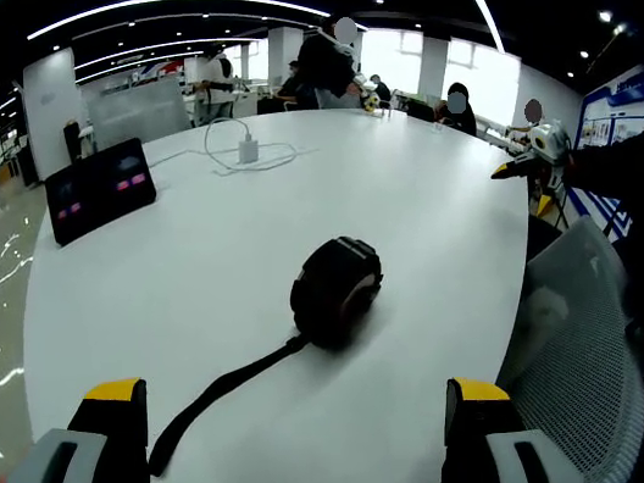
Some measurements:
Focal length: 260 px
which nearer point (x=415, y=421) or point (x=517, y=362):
point (x=415, y=421)
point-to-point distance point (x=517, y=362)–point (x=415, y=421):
16.5cm
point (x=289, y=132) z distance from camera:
89.5cm
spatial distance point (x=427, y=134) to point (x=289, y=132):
77.4cm
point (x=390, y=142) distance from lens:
92.0cm
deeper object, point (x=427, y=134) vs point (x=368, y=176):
point (x=427, y=134)
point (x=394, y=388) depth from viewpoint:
20.4cm
